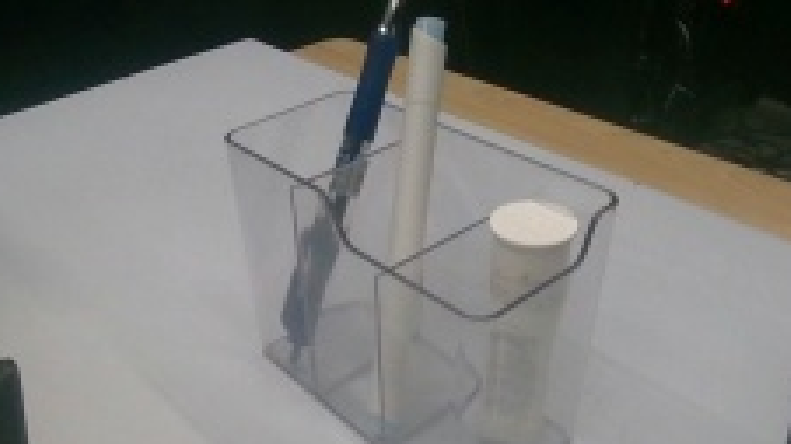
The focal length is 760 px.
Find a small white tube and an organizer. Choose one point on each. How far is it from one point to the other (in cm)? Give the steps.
Small white tube: pixel (533, 225), depth ≈ 23.5 cm
Organizer: pixel (435, 344), depth ≈ 22.4 cm
Gap across the image ≈ 4.9 cm
Depth gap = 23.5 − 22.4 = 1.1 cm
Straight-line distance = √(gap across the image² + depth gap²) = √(4.9² + 1.1²) = 5.0 cm
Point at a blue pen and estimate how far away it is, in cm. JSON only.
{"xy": [320, 239], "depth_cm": 25.1}
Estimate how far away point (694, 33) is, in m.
1.802
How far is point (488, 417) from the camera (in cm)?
23.0
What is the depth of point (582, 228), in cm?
23.2
